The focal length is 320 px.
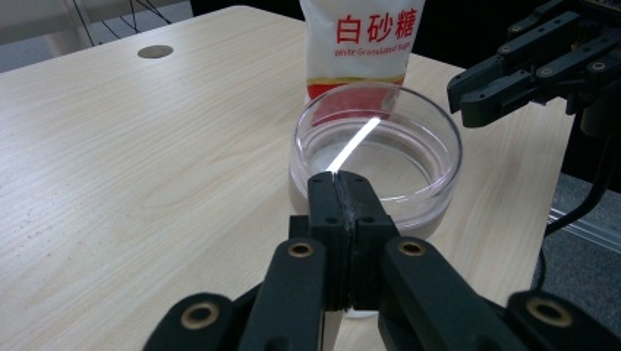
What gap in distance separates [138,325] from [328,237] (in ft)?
0.55

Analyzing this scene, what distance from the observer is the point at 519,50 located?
0.742ft

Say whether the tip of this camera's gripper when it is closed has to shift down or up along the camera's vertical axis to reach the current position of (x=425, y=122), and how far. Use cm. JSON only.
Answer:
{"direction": "up", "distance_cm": 3.7}

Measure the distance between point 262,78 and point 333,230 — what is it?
37.1 centimetres

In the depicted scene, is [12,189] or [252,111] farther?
[252,111]

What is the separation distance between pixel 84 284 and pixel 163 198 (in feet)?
0.26

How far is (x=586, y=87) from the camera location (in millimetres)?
192

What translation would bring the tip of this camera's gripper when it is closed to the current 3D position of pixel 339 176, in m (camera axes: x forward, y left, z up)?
(0.012, -0.002, 0.007)

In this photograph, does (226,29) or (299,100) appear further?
(226,29)

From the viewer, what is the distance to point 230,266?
21.7 centimetres

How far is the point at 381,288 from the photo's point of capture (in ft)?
0.26

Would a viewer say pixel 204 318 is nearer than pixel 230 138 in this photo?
Yes

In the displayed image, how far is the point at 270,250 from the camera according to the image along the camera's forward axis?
22.7cm

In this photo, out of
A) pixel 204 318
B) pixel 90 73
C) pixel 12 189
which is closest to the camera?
pixel 204 318

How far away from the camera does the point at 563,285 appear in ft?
2.73

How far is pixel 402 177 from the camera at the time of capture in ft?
0.55

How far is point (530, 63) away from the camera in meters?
0.23

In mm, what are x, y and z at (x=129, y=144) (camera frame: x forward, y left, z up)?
(308, 176, 31)

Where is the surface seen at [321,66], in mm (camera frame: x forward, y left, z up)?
(269, -9, 93)

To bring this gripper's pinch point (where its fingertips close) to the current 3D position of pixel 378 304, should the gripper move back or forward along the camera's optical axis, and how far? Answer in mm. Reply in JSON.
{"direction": "back", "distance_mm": 33}

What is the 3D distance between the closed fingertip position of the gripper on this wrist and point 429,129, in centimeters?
8.5

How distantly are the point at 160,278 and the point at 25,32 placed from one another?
116.9 cm

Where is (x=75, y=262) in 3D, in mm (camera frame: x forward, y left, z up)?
(214, 160, -59)

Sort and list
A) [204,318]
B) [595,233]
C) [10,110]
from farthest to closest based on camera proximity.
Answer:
1. [595,233]
2. [10,110]
3. [204,318]

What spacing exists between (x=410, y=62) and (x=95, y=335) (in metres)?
0.47

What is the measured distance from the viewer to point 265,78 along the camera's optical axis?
41.7cm

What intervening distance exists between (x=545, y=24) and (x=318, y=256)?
0.835ft
